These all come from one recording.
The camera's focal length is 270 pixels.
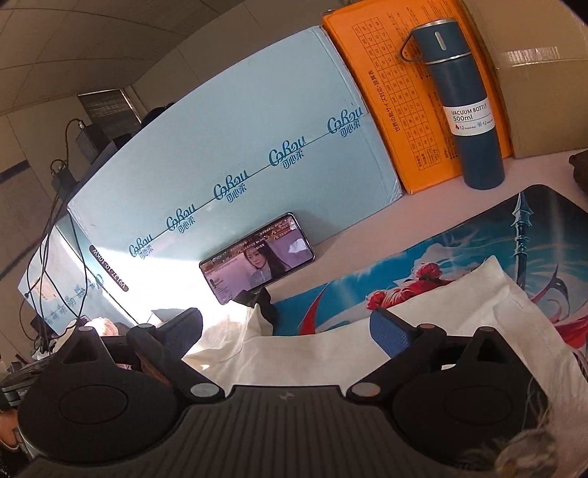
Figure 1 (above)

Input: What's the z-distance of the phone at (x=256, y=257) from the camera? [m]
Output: The depth is 0.39 meters.
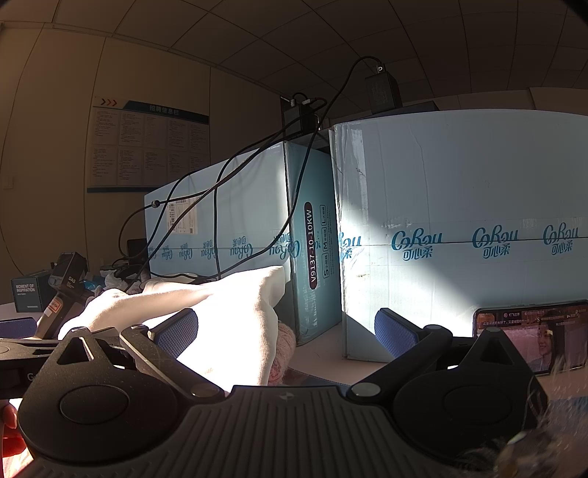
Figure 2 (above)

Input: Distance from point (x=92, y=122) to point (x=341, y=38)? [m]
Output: My estimate is 2.31 meters.
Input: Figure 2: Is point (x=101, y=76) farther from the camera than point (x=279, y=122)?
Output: no
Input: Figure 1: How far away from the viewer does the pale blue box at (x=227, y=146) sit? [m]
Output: 0.34 meters from the camera.
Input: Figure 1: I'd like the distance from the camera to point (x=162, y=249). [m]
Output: 0.39 meters.
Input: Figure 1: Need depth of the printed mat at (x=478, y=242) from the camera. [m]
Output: It's about 0.23 meters away.
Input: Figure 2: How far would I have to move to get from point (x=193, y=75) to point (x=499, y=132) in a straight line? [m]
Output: Roughly 2.81 meters in a straight line.
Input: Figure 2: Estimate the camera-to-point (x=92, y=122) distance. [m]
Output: Estimated at 1.55 meters.
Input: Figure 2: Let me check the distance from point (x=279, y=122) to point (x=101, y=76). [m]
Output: Somewhere around 2.30 meters.
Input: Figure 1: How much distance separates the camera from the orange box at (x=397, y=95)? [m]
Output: 0.31 meters, roughly.
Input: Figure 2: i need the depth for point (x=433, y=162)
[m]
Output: 0.24 meters or so.
